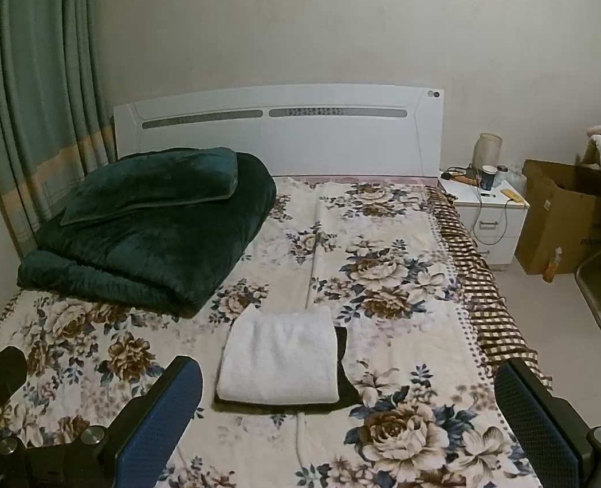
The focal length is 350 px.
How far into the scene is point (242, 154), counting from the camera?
About 152.0 centimetres
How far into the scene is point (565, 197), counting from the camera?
About 139.6 centimetres
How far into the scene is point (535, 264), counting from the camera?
About 167.0 centimetres
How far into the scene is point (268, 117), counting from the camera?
About 166.8 centimetres
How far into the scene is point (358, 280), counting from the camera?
About 105.0 centimetres
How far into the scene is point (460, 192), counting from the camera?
About 160.7 centimetres
